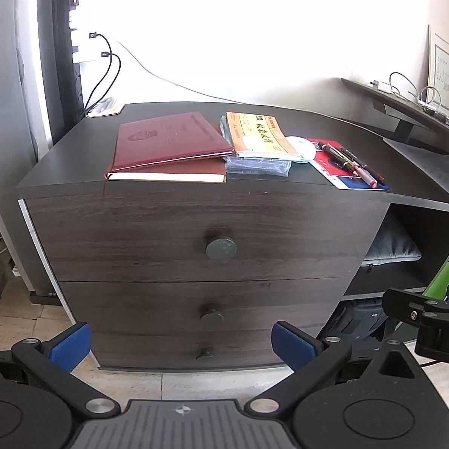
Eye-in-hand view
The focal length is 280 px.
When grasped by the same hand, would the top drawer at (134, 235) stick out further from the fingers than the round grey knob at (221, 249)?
yes

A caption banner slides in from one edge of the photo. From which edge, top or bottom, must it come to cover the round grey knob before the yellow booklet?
bottom

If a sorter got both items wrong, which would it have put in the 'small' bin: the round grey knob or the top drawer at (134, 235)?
the top drawer

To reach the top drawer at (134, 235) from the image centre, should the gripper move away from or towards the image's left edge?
towards

